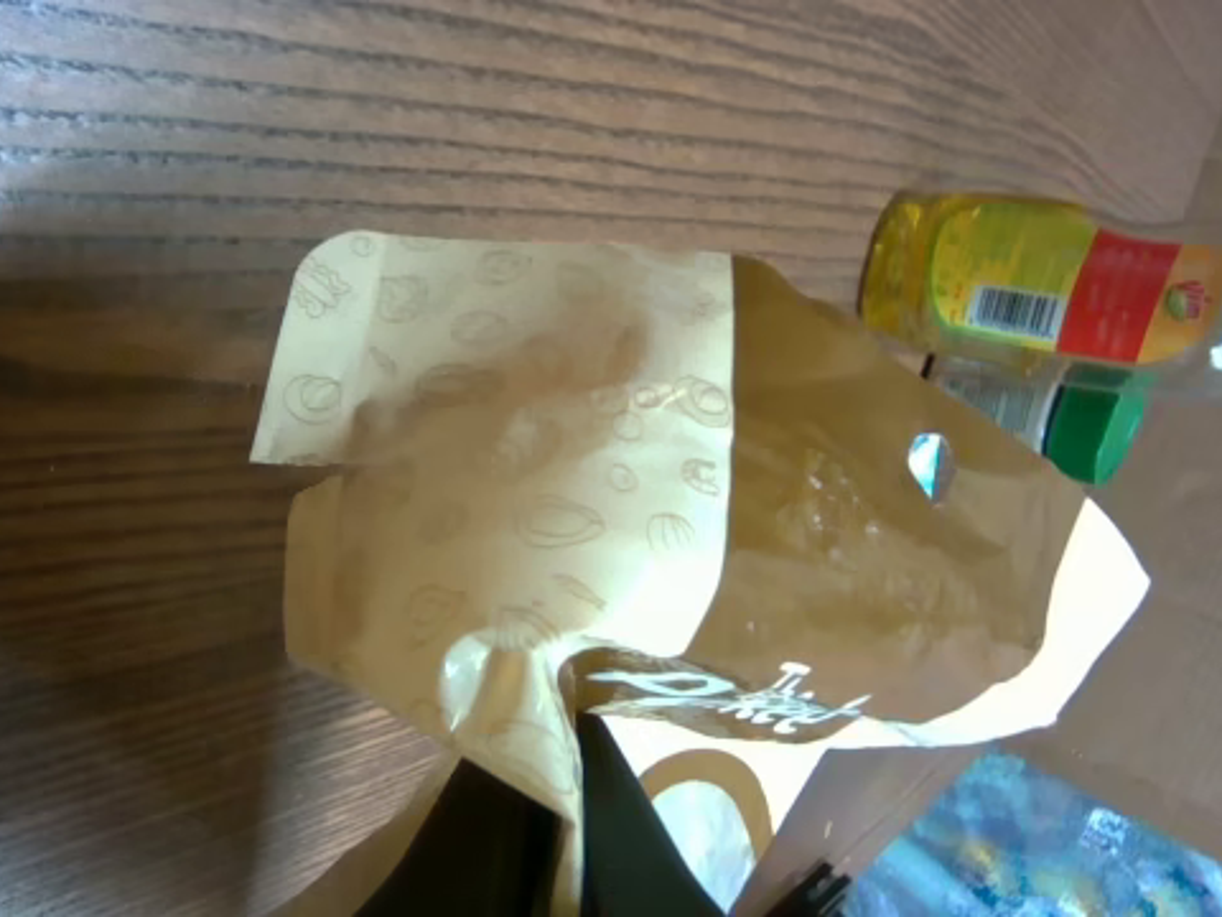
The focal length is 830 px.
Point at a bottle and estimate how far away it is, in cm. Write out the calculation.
Position in the image: (1032, 289)
Edge pixels: (1081, 385), (1102, 221)
Size in pixels = sqrt((1102 - 1081)^2 + (385 - 221)^2) = 165 px
True size ≈ 5.7 cm
Distance = focal length * true size / size in pixels = 830 * 5.7 / 165 = 28.7 cm
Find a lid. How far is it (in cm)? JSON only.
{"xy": [1095, 421], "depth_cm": 36.2}
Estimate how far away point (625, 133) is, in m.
0.218
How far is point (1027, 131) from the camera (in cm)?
41.0
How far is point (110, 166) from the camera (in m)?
0.138
